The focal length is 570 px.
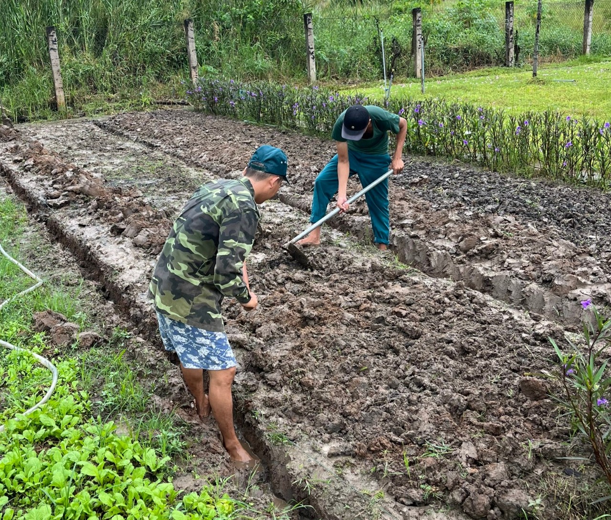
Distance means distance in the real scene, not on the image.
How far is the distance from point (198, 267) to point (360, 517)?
1.35m

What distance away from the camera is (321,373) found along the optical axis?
349cm

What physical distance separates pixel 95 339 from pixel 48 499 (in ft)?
4.88

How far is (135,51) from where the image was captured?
49.0 ft

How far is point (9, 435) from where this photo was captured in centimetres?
282

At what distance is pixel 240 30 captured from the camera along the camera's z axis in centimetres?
1588

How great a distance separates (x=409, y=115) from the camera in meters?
7.72

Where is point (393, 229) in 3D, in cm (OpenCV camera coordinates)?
(83, -29, 544)

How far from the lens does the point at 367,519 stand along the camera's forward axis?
255 cm

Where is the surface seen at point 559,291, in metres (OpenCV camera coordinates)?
(1.82, 0.22, 4.12)

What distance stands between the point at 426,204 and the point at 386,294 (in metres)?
1.89

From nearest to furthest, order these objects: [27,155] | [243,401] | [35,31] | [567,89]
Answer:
1. [243,401]
2. [27,155]
3. [567,89]
4. [35,31]

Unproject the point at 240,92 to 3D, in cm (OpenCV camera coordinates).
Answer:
(-123, -315, 1081)

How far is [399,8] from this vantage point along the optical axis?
2033cm

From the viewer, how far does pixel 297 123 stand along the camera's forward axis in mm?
9766

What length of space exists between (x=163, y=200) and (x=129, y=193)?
15.8 inches

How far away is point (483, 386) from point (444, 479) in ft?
2.42

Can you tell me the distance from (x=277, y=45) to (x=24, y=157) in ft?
30.3

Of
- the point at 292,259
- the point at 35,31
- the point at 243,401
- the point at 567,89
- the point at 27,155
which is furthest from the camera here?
the point at 35,31

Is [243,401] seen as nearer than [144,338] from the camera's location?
Yes

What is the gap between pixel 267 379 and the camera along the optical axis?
11.5ft

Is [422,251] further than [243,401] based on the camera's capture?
Yes

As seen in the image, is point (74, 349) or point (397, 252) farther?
point (397, 252)
